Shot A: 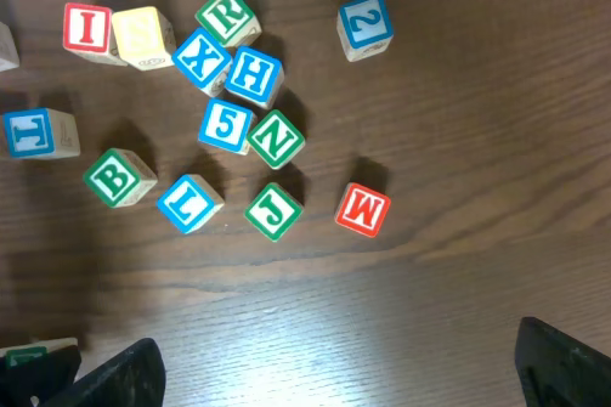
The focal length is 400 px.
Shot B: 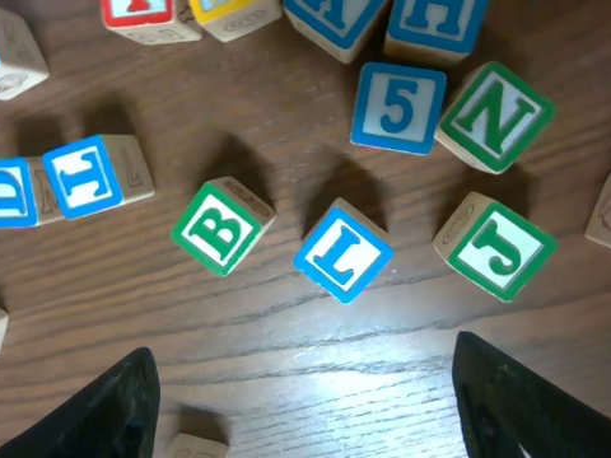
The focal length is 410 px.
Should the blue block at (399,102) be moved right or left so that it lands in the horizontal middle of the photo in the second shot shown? left
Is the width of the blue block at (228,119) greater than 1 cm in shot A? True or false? true
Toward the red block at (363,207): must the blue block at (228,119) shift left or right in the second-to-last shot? right
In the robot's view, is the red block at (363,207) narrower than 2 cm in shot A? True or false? false
